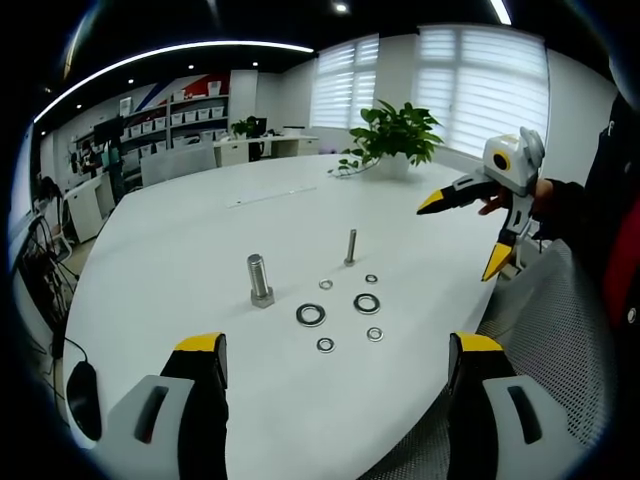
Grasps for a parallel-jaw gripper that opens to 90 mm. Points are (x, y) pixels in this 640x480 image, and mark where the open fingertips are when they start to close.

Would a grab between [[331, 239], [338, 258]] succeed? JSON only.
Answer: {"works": false, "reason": "misses"}

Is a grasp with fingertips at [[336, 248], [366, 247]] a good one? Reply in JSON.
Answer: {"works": true}

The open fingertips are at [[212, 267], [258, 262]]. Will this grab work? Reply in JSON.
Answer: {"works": false, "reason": "misses"}

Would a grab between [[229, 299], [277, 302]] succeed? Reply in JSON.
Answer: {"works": false, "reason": "misses"}

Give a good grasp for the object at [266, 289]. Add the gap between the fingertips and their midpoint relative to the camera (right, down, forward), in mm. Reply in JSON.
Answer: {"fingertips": [[232, 281], [284, 275]], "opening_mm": 65, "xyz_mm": [-91, 40, 240]}

